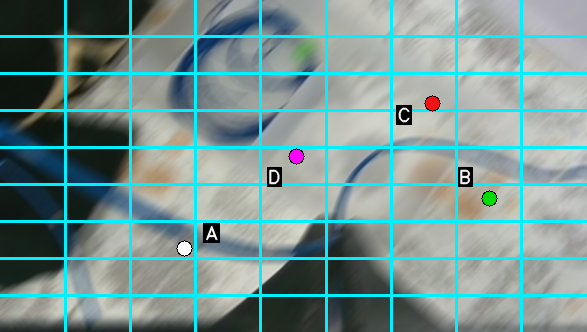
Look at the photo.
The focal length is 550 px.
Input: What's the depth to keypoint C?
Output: 20.6 inches.
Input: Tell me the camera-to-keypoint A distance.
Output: 19.2 inches.
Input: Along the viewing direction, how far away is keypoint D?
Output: 20.1 inches.
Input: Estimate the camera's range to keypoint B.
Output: 19.1 inches.
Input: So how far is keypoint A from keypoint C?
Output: 10.6 inches.
